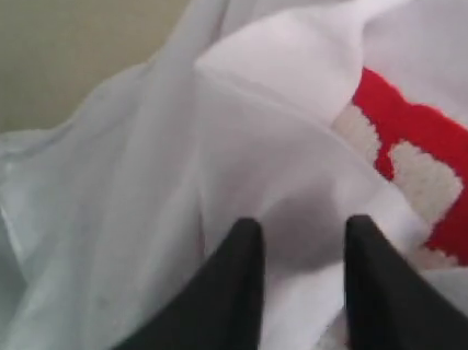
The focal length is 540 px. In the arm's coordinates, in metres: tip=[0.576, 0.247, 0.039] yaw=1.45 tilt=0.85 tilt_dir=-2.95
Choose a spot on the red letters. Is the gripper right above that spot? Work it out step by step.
Red letters: pixel (445, 155)
Going straight down, the gripper lands at: (318, 266)
Error right in the picture: about 0.032 m
Error up in the picture: about 0.032 m
Picture right, in the arm's axes = (cos(yaw), sin(yaw)) = (cos(1.45), sin(1.45)) = (0.121, 0.993)
Picture up, in the arm's axes = (-sin(yaw), cos(yaw)) = (-0.993, 0.121)
Move = error right * picture right + error up * picture up = 0.032 * (0.121, 0.993) + 0.032 * (-0.993, 0.121) = (-0.028, 0.036) m
Target = tip + move = (0.576, 0.247) + (-0.028, 0.036) = (0.548, 0.283) m
Length of the move = sqrt((-0.028)^2 + 0.036^2) = 0.046 m
Lined up (within 0.02 m)? 0.046 >= 0.02, so no
